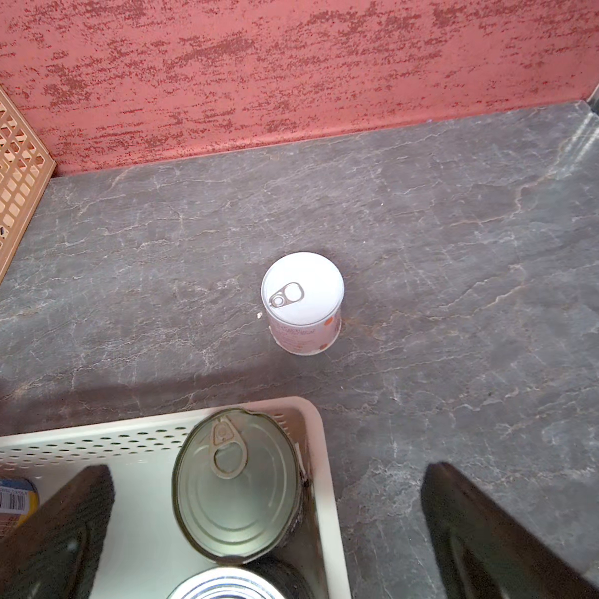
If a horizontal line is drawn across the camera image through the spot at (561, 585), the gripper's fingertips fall above it.
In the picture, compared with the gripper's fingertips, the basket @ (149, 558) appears lower.
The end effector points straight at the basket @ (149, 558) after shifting 91 millimetres to the left and 209 millimetres down.
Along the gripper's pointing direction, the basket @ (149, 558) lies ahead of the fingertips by 89 millimetres.
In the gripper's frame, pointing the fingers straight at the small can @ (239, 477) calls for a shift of 14 millimetres to the left and 84 millimetres down.
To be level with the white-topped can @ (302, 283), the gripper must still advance 219 millimetres.
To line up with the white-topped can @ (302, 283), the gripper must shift right.
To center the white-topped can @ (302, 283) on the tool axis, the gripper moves 35 millimetres to the right and 43 millimetres down.
